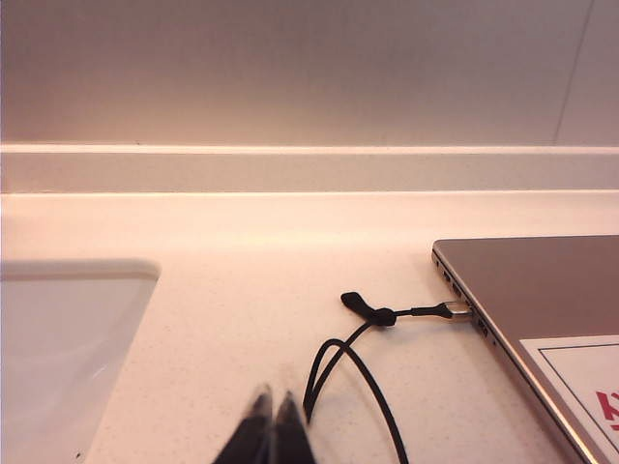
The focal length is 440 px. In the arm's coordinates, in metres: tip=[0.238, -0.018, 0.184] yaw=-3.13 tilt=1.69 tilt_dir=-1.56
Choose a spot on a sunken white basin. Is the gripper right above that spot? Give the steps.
Sunken white basin: at (72, 313)
Going straight down, the gripper lands: below the picture
Gap right in the picture ≈ -0.165 m
Gap up in the picture ≈ 0.193 m
Picture right, in the arm's axes = (cos(yaw), sin(yaw)) = (cos(-3.13), sin(-3.13)) = (-1.000, -0.012)
Picture up, in the arm's axes = (-sin(yaw), cos(yaw)) = (0.012, -1.000)
Move = gap right × picture right + gap up × picture up = -0.165 × (-1.000, -0.012) + 0.193 × (0.012, -1.000) = (0.167, -0.191) m
Target = tip + move = (0.238, -0.018) + (0.167, -0.191) = (0.405, -0.209) m
Length of the move = √(0.167² + (-0.191)²) = 0.254 m
Lined up (within 0.02 m)? 0.254 ≥ 0.02, so no
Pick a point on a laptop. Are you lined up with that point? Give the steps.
Laptop: at (540, 294)
Going straight down, the gripper lands: below the picture
Gap right in the picture ≈ 0.162 m
Gap up in the picture ≈ 0.194 m
Picture right, in the arm's axes = (cos(yaw), sin(yaw)) = (cos(-3.13), sin(-3.13)) = (-1.000, -0.012)
Picture up, in the arm's axes = (-sin(yaw), cos(yaw)) = (0.012, -1.000)
Move = gap right × picture right + gap up × picture up = 0.162 × (-1.000, -0.012) + 0.194 × (0.012, -1.000) = (-0.160, -0.196) m
Target = tip + move = (0.238, -0.018) + (-0.160, -0.196) = (0.078, -0.214) m
Length of the move = √((-0.160)² + (-0.196)²) = 0.253 m
Lined up (within 0.02 m)? 0.253 ≥ 0.02, so no
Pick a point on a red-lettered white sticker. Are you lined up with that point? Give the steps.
Red-lettered white sticker: at (578, 364)
Going straight down, the gripper lands: below the picture
Gap right in the picture ≈ 0.152 m
Gap up in the picture ≈ 0.125 m
Picture right, in the arm's axes = (cos(yaw), sin(yaw)) = (cos(-3.13), sin(-3.13)) = (-1.000, -0.012)
Picture up, in the arm's axes = (-sin(yaw), cos(yaw)) = (0.012, -1.000)
Move = gap right × picture right + gap up × picture up = 0.152 × (-1.000, -0.012) + 0.125 × (0.012, -1.000) = (-0.150, -0.127) m
Target = tip + move = (0.238, -0.018) + (-0.150, -0.127) = (0.088, -0.145) m
Length of the move = √((-0.150)² + (-0.127)²) = 0.197 m
Lined up (within 0.02 m)? 0.197 ≥ 0.02, so no
